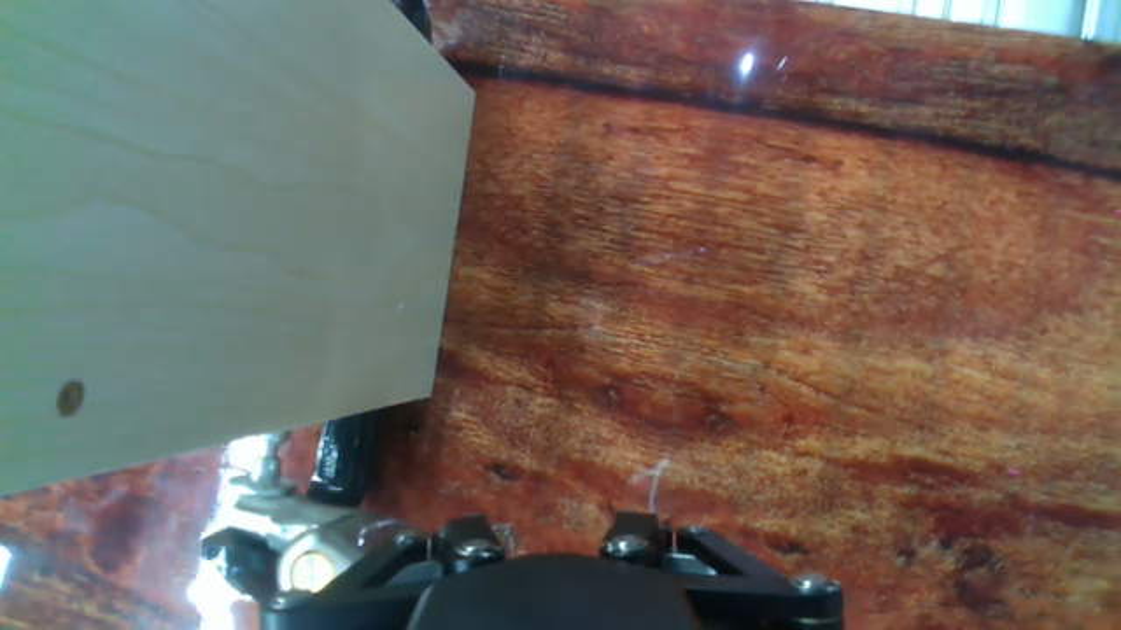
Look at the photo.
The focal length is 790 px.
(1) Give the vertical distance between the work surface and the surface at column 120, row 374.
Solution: 242 mm
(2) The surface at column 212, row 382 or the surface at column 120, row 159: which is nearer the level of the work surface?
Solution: The surface at column 212, row 382
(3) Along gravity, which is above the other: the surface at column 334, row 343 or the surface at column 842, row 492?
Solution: The surface at column 334, row 343
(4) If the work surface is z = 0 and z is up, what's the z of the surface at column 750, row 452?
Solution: 0 mm
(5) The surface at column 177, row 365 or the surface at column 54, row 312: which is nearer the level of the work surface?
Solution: The surface at column 177, row 365
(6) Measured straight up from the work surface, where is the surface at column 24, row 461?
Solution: 267 mm
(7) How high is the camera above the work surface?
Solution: 417 mm
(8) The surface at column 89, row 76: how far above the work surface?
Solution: 265 mm
